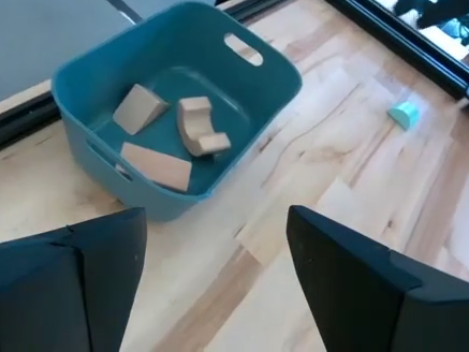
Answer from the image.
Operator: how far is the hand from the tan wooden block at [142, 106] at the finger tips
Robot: 23.6 centimetres
